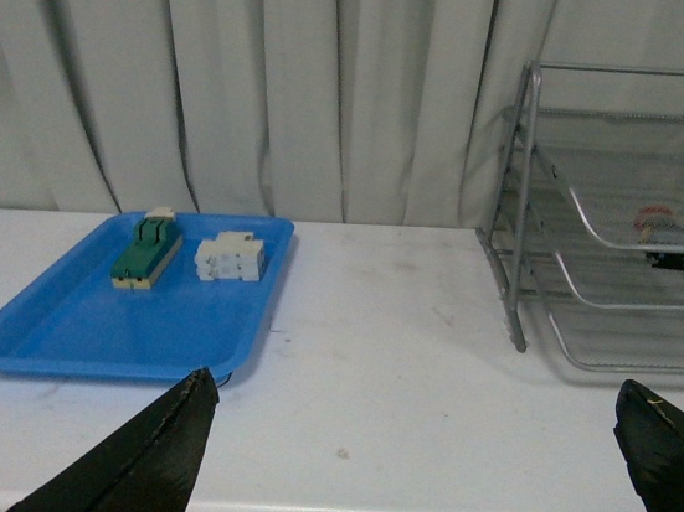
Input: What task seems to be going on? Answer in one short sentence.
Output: The robot seems to be set up to pick up or sort small parts on a table.
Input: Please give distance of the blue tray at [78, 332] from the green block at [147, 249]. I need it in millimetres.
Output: 132
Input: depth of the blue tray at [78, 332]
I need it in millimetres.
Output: 525
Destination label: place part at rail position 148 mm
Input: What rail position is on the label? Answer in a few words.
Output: 148 mm
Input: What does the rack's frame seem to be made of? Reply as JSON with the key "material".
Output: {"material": "metal"}
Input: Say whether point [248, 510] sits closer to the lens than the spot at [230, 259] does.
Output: yep
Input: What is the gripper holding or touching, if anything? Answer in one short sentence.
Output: The gripper is open and isn't holding anything.
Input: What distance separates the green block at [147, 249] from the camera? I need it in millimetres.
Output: 616
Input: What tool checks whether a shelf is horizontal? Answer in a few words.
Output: A spirit level
